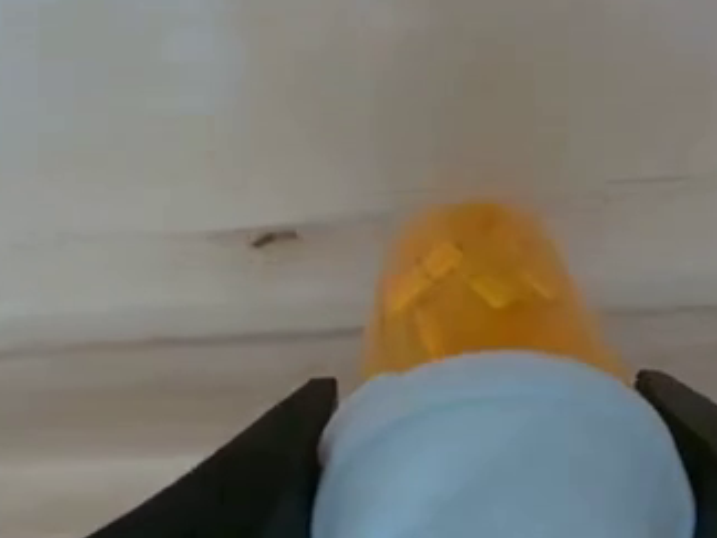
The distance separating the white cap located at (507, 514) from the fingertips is 3 centimeters.
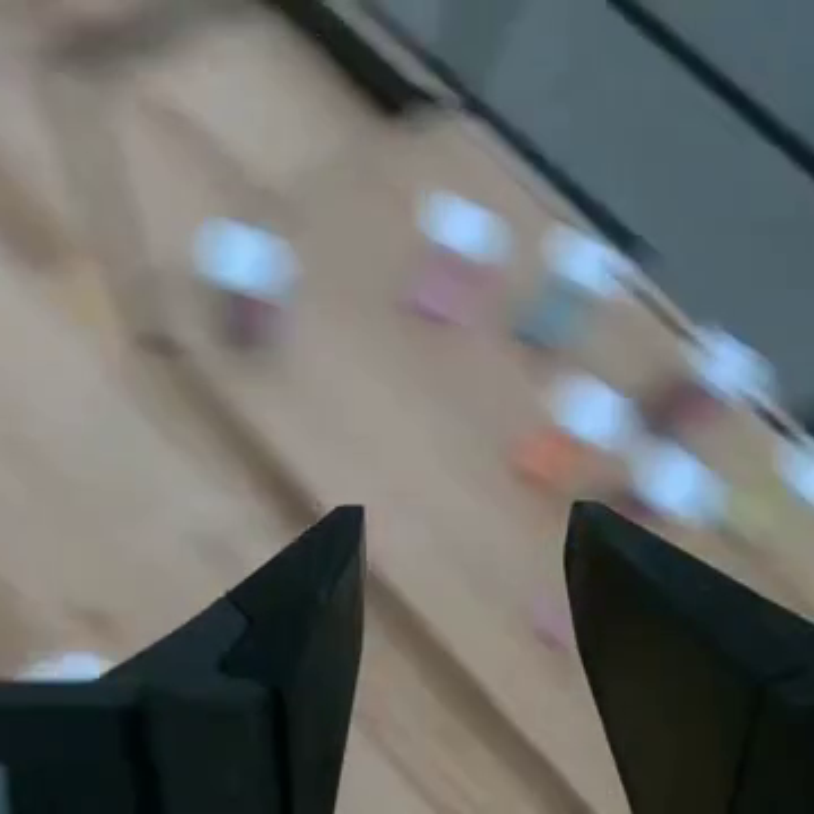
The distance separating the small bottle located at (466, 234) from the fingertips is 29 centimeters.
